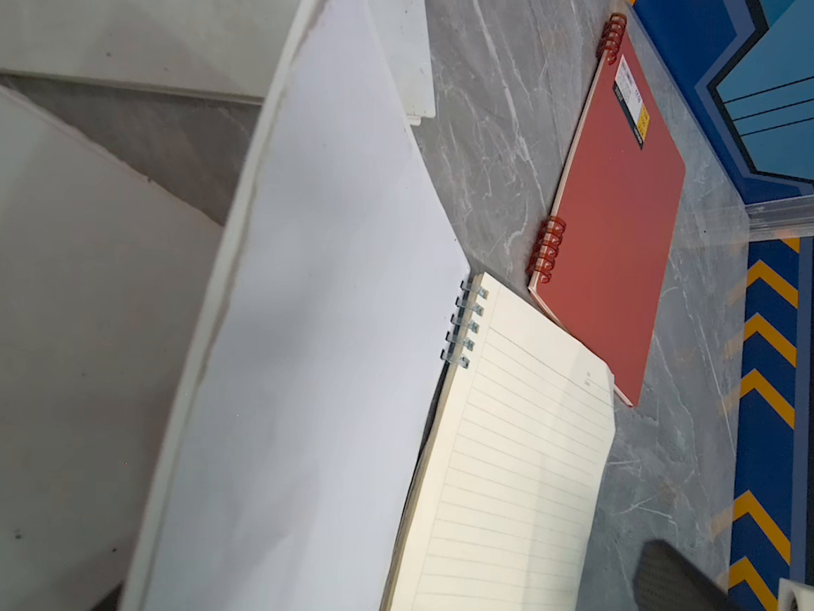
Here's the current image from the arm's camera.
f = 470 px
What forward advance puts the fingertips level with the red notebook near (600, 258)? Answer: 0.289 m
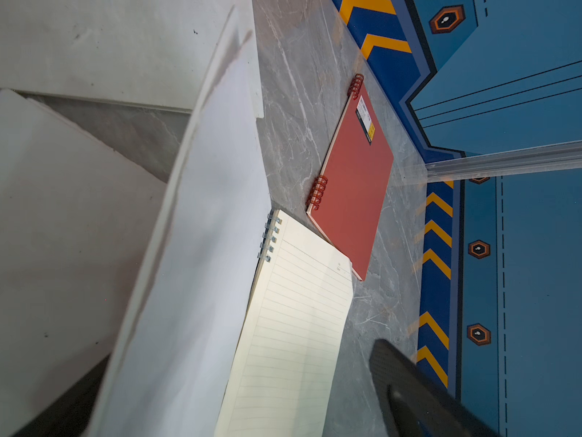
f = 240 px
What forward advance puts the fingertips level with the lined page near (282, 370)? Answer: 0.102 m
